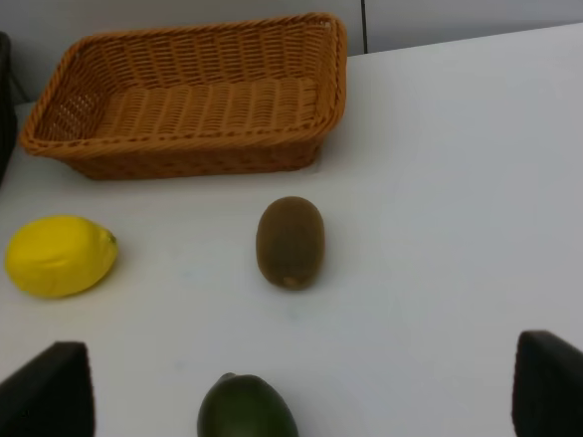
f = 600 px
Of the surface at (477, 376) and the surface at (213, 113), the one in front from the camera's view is the surface at (477, 376).
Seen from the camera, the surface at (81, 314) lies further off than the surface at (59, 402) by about 14.7 in.
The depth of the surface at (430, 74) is 24.4 in.
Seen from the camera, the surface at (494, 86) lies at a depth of 23.3 in.
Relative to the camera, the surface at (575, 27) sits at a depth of 25.0 in.
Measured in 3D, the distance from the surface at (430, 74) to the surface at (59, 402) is 22.7 in.
